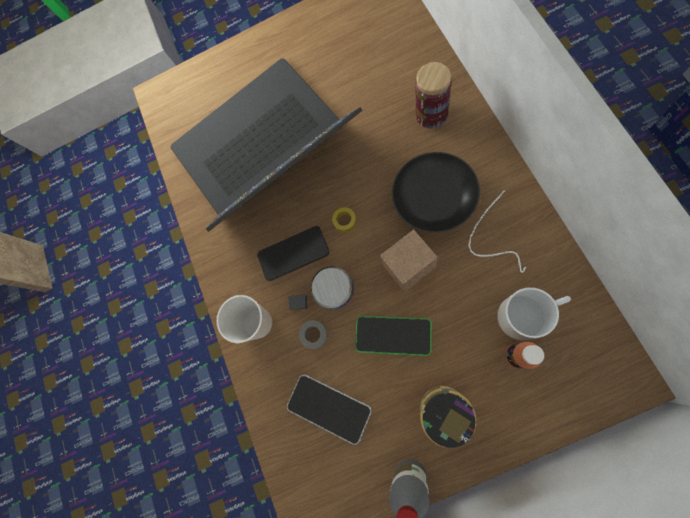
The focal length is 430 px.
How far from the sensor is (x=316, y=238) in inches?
35.75

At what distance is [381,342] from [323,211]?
30.8cm

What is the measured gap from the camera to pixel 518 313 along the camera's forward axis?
80.7cm

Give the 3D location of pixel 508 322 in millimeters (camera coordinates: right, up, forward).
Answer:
(282, -110, 735)

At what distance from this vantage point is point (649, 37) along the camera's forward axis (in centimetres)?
162.2

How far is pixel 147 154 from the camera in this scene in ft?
6.20

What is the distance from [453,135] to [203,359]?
123.3 centimetres

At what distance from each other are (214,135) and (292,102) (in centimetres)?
20.3

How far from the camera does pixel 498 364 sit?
79.6cm

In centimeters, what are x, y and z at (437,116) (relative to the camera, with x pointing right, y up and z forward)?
(19.3, 29.5, 88.4)

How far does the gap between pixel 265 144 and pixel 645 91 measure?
147.1 centimetres

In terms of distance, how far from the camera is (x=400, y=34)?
1.00 m

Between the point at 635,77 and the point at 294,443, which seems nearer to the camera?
the point at 294,443

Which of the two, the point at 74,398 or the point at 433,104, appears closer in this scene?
the point at 433,104

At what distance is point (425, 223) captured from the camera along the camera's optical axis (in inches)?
34.28

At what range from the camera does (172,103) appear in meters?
1.07

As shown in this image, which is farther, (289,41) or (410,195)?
(289,41)
